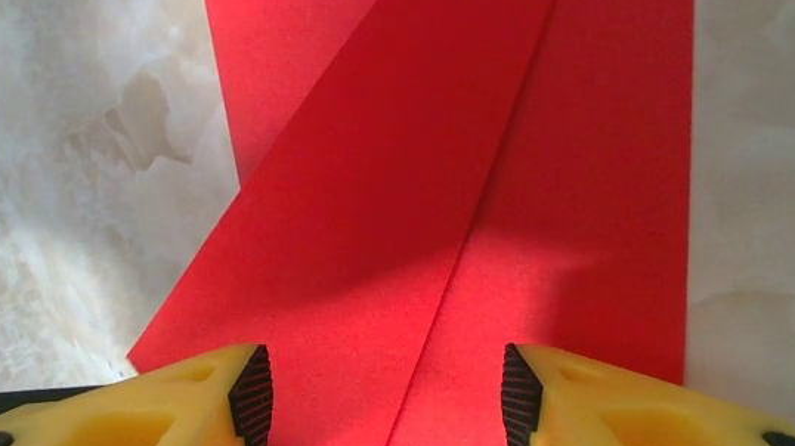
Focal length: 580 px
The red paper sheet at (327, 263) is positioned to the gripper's left.
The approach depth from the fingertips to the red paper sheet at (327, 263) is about 2.9 cm.
